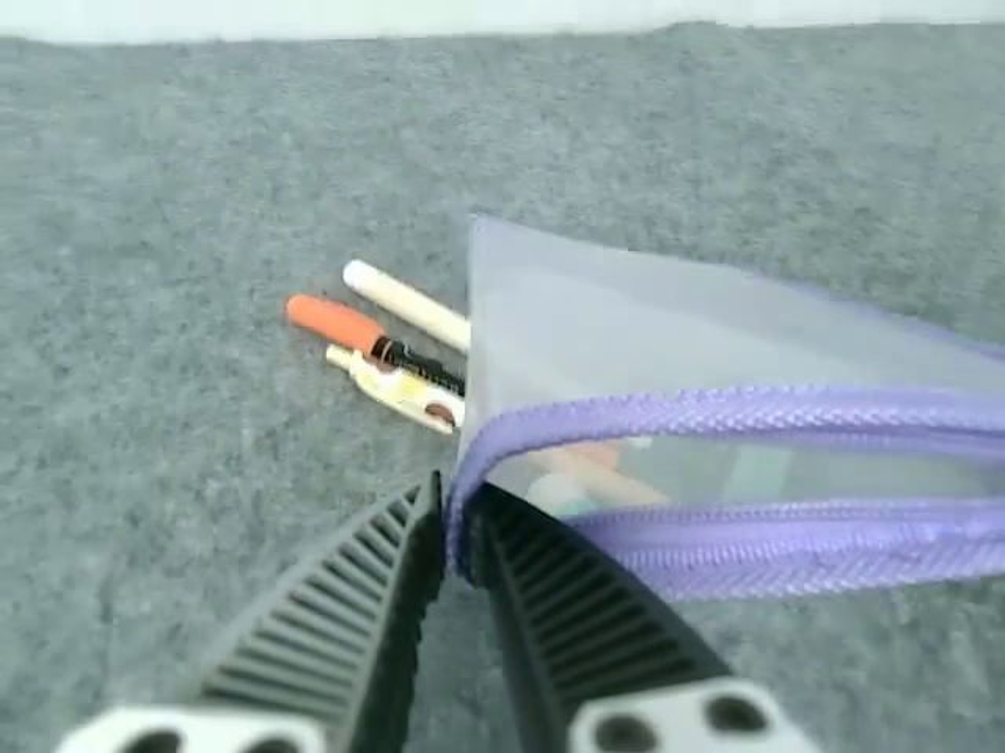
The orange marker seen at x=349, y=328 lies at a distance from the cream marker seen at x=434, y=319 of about 1.3 inches.
